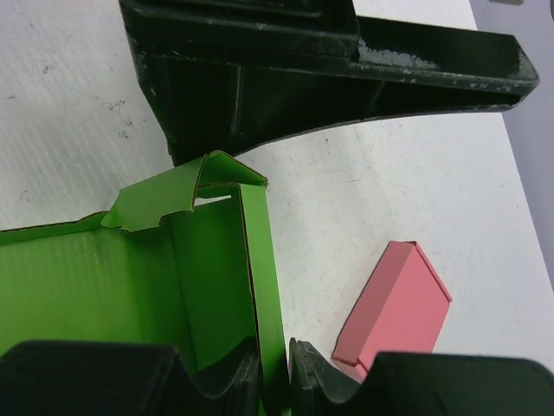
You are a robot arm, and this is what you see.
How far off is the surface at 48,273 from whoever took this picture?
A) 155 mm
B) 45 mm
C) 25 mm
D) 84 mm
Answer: A)
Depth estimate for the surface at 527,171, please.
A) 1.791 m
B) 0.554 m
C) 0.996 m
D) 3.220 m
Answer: B)
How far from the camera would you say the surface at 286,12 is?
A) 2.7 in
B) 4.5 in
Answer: A)
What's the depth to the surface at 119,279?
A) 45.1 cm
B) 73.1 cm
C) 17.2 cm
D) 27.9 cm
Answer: C)
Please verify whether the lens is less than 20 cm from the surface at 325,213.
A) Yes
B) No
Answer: B)
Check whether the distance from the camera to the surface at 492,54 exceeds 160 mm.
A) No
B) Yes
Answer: A)
